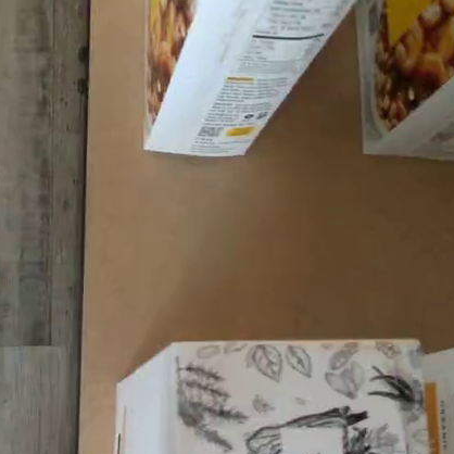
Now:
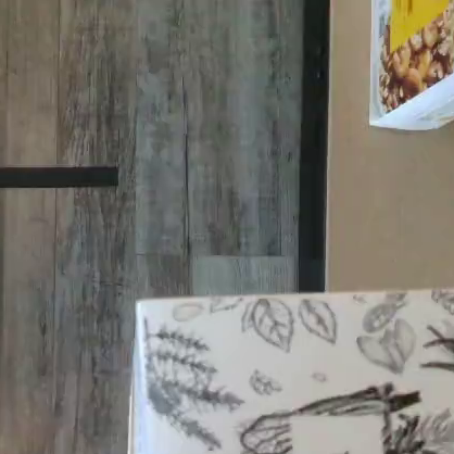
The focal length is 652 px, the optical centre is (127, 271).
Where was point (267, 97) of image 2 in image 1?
[35, 127]
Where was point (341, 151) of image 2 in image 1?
[104, 184]
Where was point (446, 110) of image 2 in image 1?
[228, 109]
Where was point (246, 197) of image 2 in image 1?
[1, 261]
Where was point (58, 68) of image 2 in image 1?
out of view
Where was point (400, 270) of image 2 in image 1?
hidden
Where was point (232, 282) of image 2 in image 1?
out of view
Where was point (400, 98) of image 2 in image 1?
[157, 91]
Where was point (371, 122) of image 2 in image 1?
[144, 142]
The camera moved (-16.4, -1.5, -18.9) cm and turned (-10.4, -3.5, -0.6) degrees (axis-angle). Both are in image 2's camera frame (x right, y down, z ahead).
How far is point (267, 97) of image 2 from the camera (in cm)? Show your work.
Match in image 1: (35, 127)
Lens distortion: small
With the camera's turn undone = (35, 127) rotated by (10.4, 3.5, 0.6) degrees = (73, -3)
Disparity in x = 73 - 267 = -194 px
Pixels from centre = 73 - 127 = -54 px
Depth = (focal length · move right - pixels from centre · move ahead) / disparity = (652 · (-16.4) - (-54) · (-18.9)) / (-194) = (-10692.8 - 1020.6) / (-194) = -11713.4 / (-194) = 60.4 cm
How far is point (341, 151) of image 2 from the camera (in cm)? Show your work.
Match in image 1: (104, 184)
Lens distortion: small
With the camera's turn undone = (104, 184) rotated by (10.4, 3.5, 0.6) degrees = (145, 59)
Disparity in x = 145 - 341 = -196 px
Pixels from centre = 145 - 127 = 18 px
Depth = (focal length · move right - pixels from centre · move ahead) / disparity = (652 · (-16.4) - 18 · (-18.9)) / (-196) = (-10692.8 - (-340.2)) / (-196) = -10352.6 / (-196) = 52.8 cm
